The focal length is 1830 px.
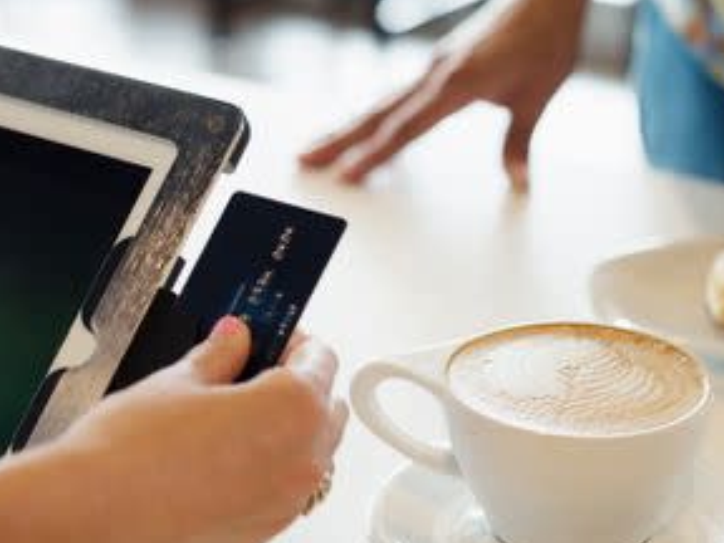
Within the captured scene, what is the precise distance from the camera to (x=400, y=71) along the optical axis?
389 cm

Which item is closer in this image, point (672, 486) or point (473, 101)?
point (672, 486)

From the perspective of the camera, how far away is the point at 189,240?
792mm

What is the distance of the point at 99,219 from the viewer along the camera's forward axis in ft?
2.63

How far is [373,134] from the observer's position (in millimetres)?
1305

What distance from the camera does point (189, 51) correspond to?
3.99 metres

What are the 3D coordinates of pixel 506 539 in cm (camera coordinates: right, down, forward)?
(6, 12, 82)

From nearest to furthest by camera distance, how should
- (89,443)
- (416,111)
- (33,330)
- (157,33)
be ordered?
1. (89,443)
2. (33,330)
3. (416,111)
4. (157,33)

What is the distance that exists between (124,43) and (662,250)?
3014 millimetres

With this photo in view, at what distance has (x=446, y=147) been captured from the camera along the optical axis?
1353 mm

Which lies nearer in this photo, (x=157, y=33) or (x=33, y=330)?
(x=33, y=330)

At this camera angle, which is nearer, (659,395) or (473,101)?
(659,395)

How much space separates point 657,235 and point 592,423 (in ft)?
1.48

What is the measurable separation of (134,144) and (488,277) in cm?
38

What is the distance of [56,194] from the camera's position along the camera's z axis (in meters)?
0.81

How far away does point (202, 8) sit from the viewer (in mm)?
4265

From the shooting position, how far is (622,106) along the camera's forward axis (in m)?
3.72

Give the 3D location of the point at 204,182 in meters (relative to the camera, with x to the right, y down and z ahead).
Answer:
(-0.07, -0.04, 0.78)

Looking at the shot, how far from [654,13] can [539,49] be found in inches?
7.9

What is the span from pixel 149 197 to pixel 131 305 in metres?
0.05

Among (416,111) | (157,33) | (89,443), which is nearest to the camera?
(89,443)

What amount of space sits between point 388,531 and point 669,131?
30.3 inches

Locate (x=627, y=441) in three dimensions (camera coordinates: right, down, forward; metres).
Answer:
(0.11, 0.07, 0.76)
